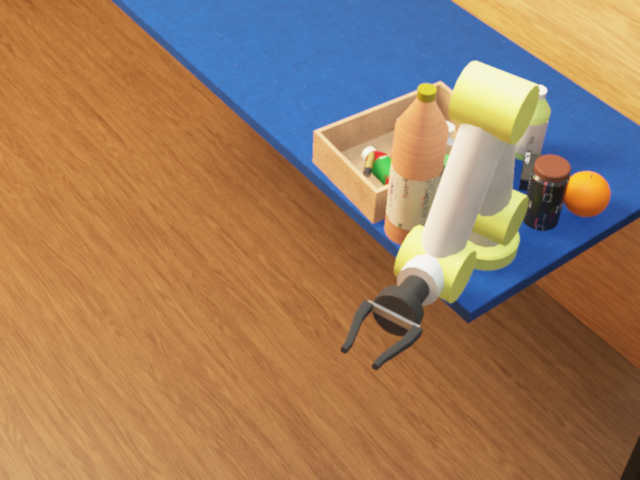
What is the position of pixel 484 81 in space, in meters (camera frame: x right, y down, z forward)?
(0.236, -0.227, 1.467)

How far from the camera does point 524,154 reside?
1964 millimetres

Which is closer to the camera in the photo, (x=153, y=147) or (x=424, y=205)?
(x=424, y=205)

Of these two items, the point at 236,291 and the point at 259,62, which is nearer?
the point at 259,62

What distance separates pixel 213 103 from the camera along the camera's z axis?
313.3cm

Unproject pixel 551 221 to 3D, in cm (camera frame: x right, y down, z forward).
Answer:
(41.1, -3.3, 181.9)

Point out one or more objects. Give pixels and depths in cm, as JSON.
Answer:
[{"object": "jar", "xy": [547, 192], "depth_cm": 176.7}]

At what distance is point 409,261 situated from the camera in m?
1.619

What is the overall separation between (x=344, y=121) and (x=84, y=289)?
3.226 feet

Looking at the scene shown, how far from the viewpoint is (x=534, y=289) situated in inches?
103.58

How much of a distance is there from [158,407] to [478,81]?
1.219 metres

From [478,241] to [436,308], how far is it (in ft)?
2.756

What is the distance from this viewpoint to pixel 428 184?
5.582 feet

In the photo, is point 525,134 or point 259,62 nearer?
point 525,134

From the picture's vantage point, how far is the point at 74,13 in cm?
345.6

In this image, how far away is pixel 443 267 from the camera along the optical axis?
1.601 metres

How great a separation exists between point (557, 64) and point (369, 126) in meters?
0.533

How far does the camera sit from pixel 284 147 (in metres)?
1.986
